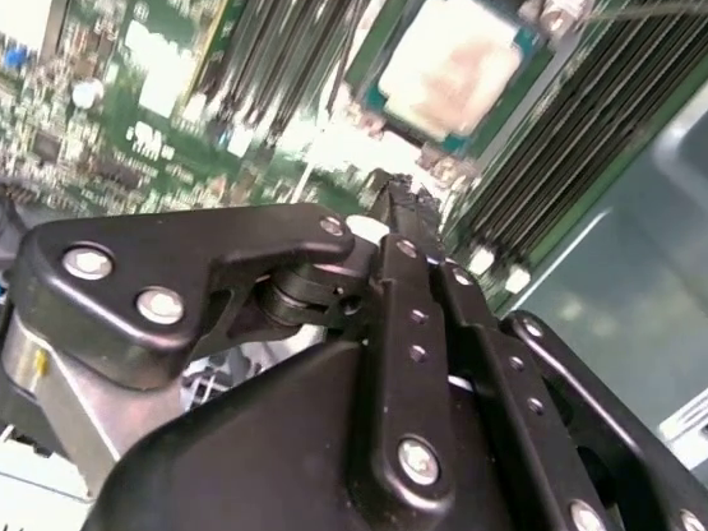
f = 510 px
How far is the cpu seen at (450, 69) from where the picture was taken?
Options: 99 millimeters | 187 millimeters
187 millimeters

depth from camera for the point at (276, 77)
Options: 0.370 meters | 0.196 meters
0.196 meters

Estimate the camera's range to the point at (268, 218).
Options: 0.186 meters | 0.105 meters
0.105 meters

